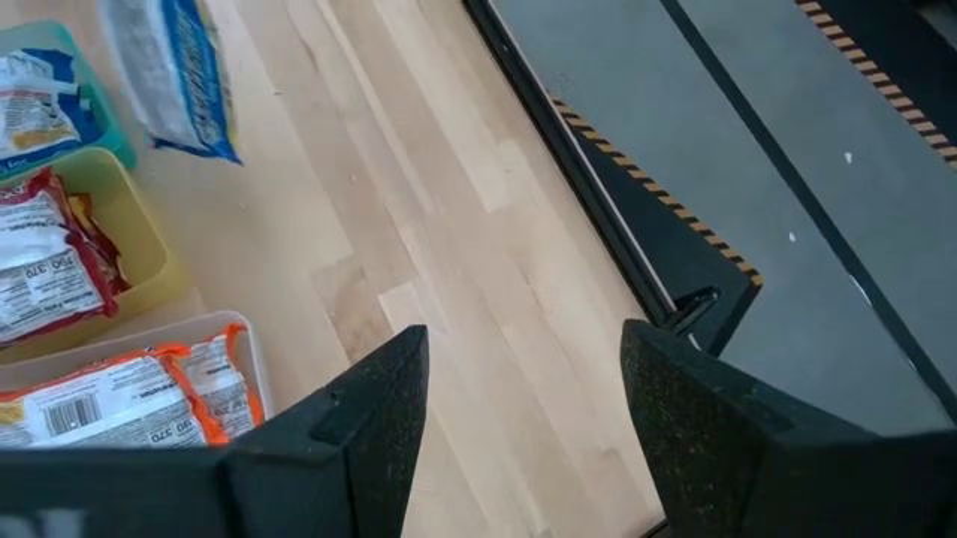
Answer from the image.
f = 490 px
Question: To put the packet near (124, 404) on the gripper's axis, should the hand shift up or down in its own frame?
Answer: down

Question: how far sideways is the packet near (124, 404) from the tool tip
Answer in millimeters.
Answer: 253 mm left

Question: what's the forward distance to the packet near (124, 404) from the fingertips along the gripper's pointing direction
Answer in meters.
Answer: 0.178 m

